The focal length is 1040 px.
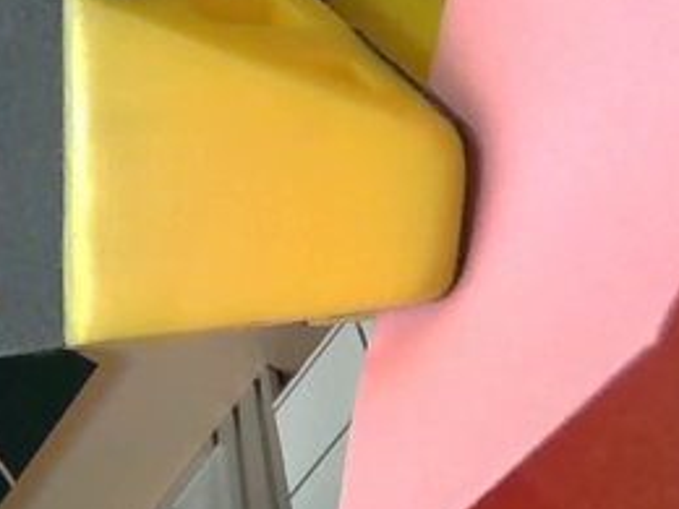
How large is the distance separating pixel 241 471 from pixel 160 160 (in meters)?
0.685

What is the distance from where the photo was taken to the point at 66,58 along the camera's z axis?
0.277 ft

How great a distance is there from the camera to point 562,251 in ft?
0.232

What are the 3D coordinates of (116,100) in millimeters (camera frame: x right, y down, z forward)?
(-18, -13, 84)

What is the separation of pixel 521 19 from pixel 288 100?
19 mm

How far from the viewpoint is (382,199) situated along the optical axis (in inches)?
3.27

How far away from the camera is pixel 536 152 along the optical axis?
2.89 inches

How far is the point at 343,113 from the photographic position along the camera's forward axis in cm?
8.2

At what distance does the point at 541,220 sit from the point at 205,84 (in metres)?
0.029

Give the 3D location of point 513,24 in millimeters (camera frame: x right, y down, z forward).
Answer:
(13, -17, 76)

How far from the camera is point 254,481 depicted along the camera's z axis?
0.723 meters

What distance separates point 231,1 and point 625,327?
4.9 cm

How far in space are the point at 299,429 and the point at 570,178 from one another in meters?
0.650

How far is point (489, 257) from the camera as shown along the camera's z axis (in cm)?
7.9

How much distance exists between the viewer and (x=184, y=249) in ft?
0.286

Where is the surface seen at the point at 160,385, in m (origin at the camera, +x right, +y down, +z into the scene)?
(-0.141, 0.102, 0.809)

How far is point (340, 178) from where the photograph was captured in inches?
3.28
